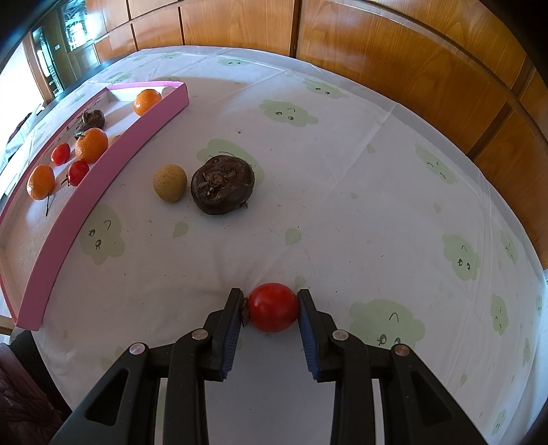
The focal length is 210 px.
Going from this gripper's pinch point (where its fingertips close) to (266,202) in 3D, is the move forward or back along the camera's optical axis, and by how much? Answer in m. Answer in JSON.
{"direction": "forward", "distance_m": 0.021}

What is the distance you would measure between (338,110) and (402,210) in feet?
0.467

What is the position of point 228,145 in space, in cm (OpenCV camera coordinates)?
(-3.6, -8.3, 17.3)

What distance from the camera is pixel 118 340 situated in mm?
101

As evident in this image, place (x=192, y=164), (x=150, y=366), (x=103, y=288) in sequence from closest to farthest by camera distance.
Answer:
(x=150, y=366) → (x=103, y=288) → (x=192, y=164)

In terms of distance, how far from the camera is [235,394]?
97mm

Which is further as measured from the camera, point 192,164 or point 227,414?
point 192,164

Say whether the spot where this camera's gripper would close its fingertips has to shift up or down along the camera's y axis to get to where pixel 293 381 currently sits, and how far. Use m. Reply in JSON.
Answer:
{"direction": "down", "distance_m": 0.047}

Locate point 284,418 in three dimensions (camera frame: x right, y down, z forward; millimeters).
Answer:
(9, 107, 91)

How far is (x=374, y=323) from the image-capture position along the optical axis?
4.66 inches

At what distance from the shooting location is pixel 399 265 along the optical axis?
0.445 feet

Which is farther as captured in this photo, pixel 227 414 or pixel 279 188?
pixel 279 188

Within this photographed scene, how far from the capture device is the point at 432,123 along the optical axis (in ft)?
0.765

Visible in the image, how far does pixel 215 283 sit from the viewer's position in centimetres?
12.4

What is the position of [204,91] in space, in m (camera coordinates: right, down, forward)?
(-0.084, -0.192, 0.215)

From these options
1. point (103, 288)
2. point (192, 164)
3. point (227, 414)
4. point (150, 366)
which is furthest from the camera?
point (192, 164)

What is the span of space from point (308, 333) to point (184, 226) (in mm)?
106

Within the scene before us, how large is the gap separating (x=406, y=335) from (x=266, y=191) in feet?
0.487

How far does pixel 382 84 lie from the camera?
0.245m

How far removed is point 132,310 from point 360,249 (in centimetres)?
16.2

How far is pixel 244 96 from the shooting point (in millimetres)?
210

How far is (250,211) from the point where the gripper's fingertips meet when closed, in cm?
6.0

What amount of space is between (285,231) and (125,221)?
124 millimetres

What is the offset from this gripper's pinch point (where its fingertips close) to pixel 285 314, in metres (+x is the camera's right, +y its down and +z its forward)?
(0.007, 0.002, -0.025)

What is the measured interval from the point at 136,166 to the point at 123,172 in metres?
0.014

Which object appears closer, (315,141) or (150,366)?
(150,366)

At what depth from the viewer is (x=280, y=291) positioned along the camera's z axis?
0.356 ft
